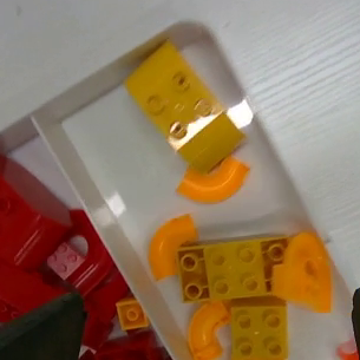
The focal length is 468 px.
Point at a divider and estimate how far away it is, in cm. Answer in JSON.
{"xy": [77, 172], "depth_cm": 25.8}
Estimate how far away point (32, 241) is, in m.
0.242
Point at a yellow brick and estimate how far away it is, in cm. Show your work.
Location: (180, 100)
Endpoints: (144, 60), (223, 160)
Apparent size = sqrt((223 - 144)**2 + (160 - 60)**2) = 127 px
Actual size ~ 6.3 cm
Distance from the camera = focal length * actual size / apparent size = 468 * 6.3 / 127 = 23.2 cm
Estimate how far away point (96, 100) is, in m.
0.265
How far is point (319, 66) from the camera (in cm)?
25.8
